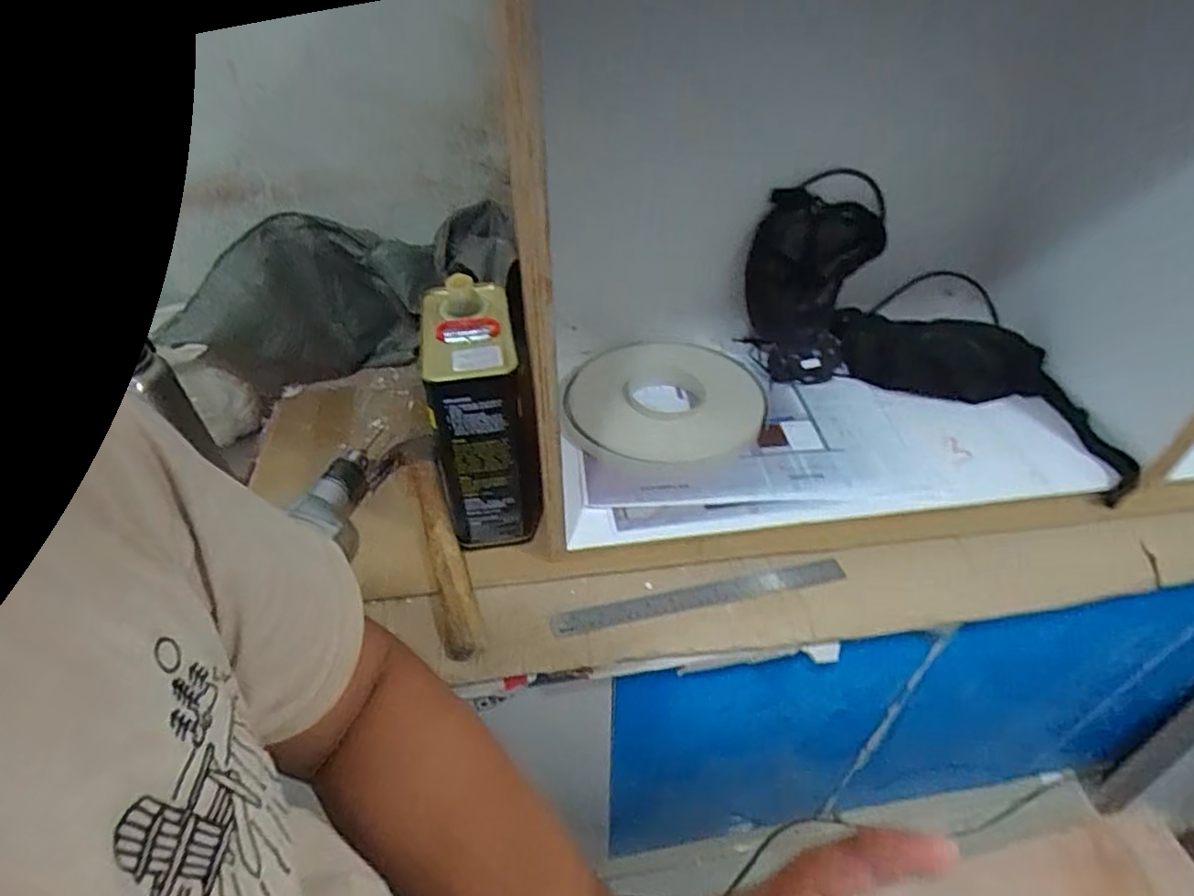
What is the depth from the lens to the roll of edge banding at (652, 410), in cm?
87.3
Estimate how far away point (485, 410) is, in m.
0.662
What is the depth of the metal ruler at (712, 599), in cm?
70.3
